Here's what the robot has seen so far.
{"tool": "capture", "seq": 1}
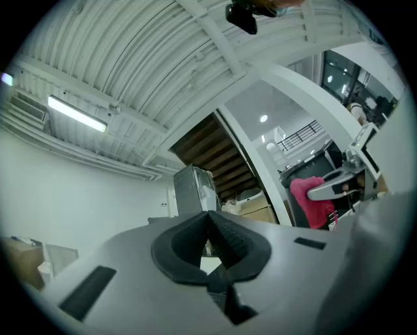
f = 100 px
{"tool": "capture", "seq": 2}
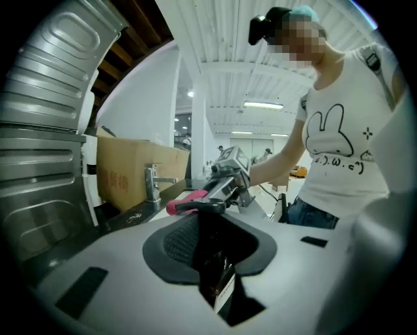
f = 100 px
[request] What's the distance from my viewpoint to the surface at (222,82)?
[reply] 2.01 m
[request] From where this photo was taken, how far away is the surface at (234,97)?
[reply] 2.62 m
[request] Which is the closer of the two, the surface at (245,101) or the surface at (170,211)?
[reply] The surface at (170,211)
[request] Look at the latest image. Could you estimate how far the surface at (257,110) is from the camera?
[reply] 3.08 m
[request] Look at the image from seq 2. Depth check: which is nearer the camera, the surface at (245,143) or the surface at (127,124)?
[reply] The surface at (127,124)
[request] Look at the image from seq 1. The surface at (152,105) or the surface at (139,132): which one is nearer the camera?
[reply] The surface at (152,105)
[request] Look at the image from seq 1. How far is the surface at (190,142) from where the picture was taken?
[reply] 2.12 m
